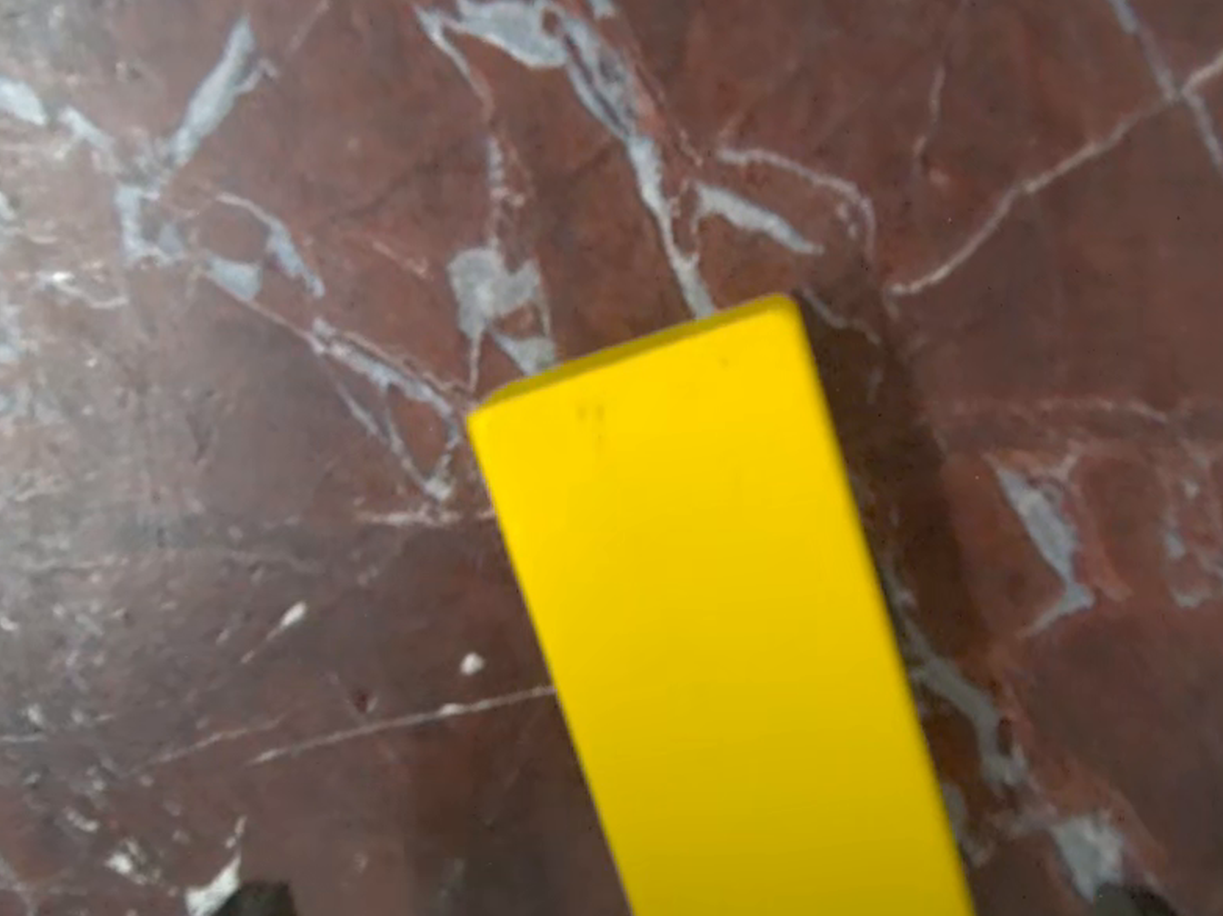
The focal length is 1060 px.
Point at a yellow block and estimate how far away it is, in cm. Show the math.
Location: (660, 459)
Opposite edges: (617, 864), (931, 771)
Apparent span = √((931 − 617)² + (864 − 771)²) = 327 px
Real span ≈ 2.9 cm
Distance from the camera = focal length × real span / apparent span = 1060 × 2.9 / 327 = 9.4 cm
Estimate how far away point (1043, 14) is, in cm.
10.0
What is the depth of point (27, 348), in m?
0.105
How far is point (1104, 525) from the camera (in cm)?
10.6
